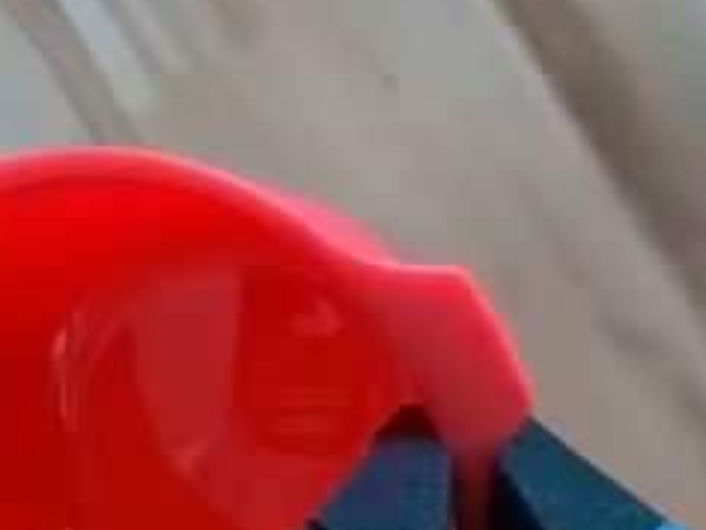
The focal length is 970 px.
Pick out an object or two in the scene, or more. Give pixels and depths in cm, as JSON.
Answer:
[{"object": "red measuring cup", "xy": [99, 457], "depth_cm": 14.1}]

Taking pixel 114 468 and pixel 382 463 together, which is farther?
pixel 114 468

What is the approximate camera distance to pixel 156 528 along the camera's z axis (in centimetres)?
14.0

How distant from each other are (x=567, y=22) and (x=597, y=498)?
16.4 centimetres

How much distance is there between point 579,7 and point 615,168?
38 millimetres

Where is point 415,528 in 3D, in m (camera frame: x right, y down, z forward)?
(0.005, 0.020, 0.073)

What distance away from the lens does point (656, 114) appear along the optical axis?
21.9cm

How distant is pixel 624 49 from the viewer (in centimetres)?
22.0

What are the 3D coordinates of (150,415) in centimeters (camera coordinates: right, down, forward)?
(-2.9, 2.2, 14.0)

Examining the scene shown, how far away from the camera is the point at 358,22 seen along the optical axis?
22.8 cm

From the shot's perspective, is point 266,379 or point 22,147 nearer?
point 266,379

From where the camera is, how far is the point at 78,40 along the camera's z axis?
237 mm

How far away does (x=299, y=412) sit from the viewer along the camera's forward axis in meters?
0.14

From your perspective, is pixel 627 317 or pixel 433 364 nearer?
pixel 433 364

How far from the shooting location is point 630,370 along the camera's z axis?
0.22m

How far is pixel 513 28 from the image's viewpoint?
224 millimetres

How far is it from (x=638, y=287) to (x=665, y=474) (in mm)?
44

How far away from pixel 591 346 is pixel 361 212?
62 millimetres
